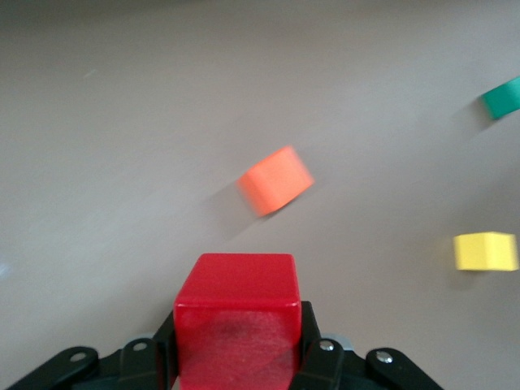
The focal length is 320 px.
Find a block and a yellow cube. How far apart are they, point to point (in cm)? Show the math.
Block: pixel (237, 306), depth ≈ 11.8 cm
Yellow cube: pixel (490, 251), depth ≈ 42.0 cm
Gap across the image ≈ 31.8 cm
Depth gap = 42.0 − 11.8 = 30.2 cm
Distance = √(gap across the image² + depth gap²) = √(31.8² + 30.2²) = 43.9 cm
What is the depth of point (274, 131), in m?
0.38
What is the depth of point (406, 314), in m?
0.40
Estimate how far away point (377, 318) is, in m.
0.38
